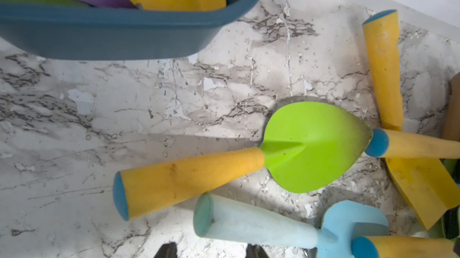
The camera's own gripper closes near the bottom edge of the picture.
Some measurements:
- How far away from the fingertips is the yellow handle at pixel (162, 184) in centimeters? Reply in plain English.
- 4.1 centimeters.
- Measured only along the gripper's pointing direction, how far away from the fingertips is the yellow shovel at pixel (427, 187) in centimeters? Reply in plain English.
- Roughly 10.3 centimeters ahead of the tips.
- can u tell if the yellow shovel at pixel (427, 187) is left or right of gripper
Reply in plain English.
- Hmm, right.
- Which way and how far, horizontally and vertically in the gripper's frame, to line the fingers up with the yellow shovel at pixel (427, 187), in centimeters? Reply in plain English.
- The gripper should go 22.4 centimeters to the right and 4.6 centimeters down.
